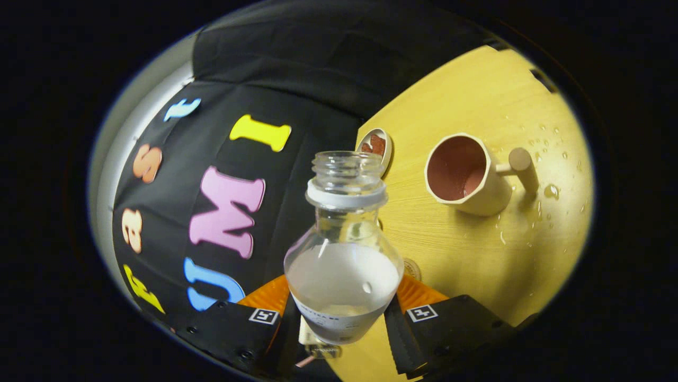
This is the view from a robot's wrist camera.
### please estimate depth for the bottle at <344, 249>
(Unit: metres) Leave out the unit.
0.081

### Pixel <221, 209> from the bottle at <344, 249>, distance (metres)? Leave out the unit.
0.675

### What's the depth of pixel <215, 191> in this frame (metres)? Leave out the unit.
0.563

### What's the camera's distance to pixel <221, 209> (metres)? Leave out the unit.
0.559

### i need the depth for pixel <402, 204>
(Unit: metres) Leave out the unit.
0.354

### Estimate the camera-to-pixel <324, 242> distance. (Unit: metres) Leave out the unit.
0.084

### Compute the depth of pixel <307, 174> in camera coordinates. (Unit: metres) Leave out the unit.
0.723

